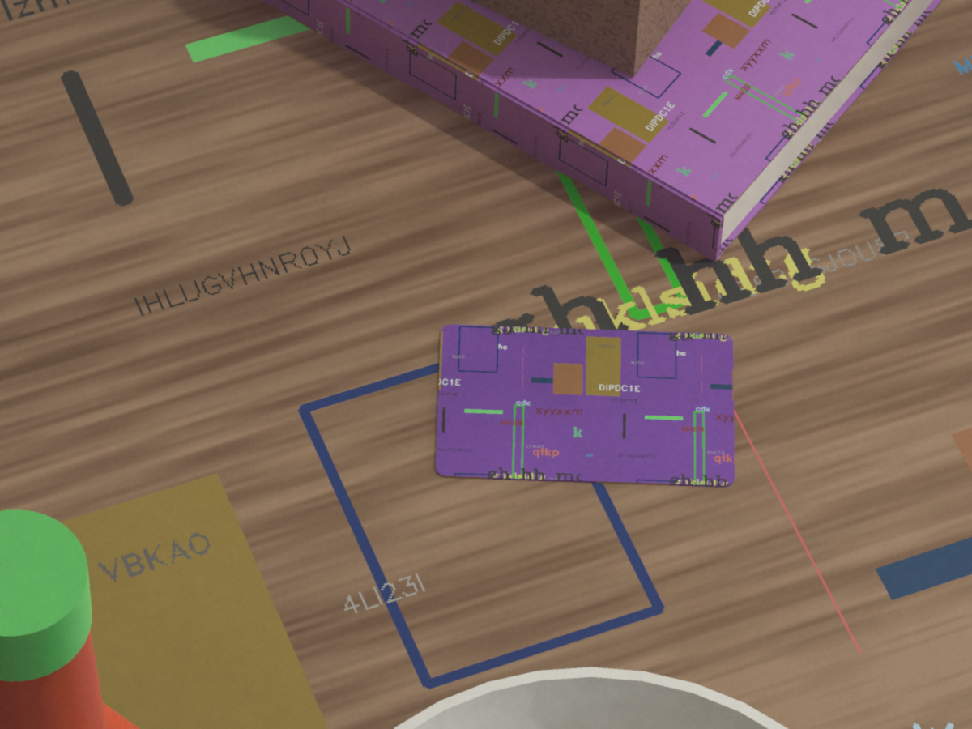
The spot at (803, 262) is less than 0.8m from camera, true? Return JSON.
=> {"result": false}
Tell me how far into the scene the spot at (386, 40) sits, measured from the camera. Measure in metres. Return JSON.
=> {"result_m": 1.31}
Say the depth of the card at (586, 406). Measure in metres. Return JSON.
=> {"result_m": 1.25}
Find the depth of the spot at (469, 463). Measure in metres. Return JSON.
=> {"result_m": 1.24}
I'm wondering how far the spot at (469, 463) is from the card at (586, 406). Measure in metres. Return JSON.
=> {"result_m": 0.04}
